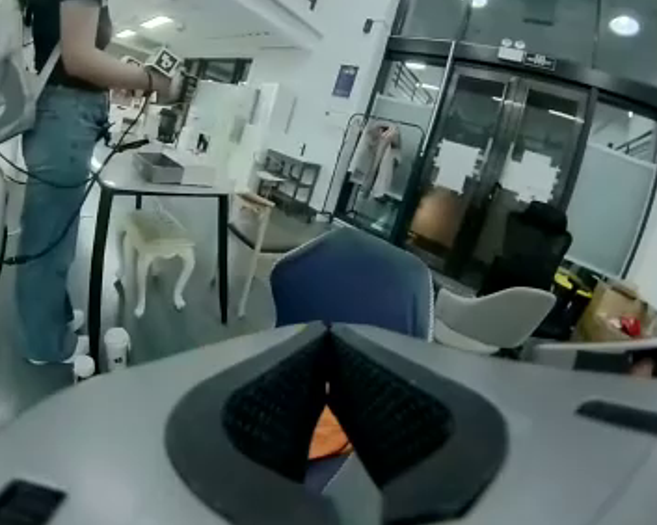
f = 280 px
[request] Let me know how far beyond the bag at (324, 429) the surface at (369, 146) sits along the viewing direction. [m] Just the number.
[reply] 2.49
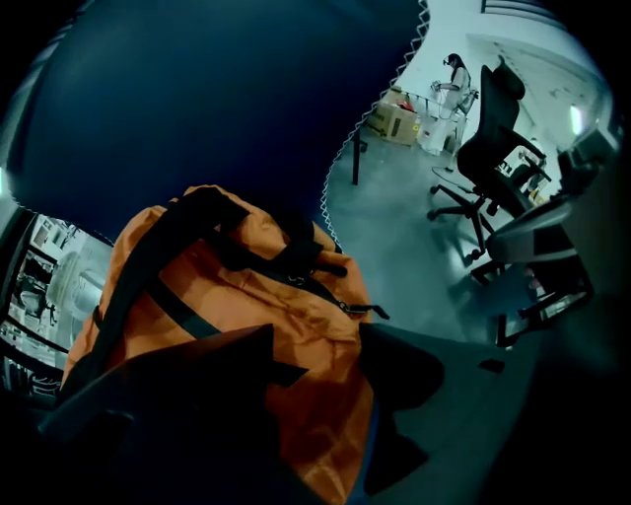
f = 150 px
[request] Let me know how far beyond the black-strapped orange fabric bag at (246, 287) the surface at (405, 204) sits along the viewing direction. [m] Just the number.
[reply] 0.80
